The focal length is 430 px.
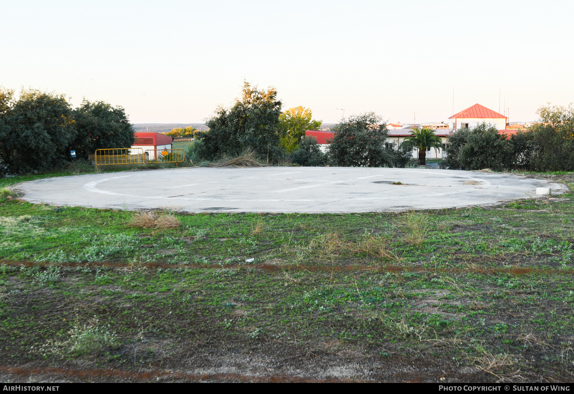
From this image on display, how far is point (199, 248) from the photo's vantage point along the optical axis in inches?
232

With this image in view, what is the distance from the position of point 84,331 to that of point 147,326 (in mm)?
470

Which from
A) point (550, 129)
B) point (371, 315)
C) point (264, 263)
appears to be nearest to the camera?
point (371, 315)

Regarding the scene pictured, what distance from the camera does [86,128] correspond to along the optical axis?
24.7 meters

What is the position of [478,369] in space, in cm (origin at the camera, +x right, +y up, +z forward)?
(123, -111, 274)

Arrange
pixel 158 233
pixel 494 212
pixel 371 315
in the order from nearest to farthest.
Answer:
1. pixel 371 315
2. pixel 158 233
3. pixel 494 212

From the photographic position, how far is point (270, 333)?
3.31 metres

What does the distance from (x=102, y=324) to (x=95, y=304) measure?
51 cm

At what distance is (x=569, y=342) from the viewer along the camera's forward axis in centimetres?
304

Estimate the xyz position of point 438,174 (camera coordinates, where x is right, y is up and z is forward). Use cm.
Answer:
(629, 95, 1778)

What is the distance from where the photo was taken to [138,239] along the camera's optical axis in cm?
645

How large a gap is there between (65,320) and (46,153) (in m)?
19.0

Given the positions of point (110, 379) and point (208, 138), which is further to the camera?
point (208, 138)

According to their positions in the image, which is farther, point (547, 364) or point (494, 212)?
point (494, 212)

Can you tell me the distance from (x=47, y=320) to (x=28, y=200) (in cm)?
836

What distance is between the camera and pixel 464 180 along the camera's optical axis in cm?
1488

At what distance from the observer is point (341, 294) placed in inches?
161

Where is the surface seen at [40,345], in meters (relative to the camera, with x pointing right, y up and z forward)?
(-1.84, -1.11, 3.19)

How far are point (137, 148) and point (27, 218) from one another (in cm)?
1770

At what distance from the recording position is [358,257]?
538cm

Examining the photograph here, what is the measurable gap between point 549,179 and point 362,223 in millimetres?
10674

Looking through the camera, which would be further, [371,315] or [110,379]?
[371,315]

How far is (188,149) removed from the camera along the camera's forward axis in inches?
1620
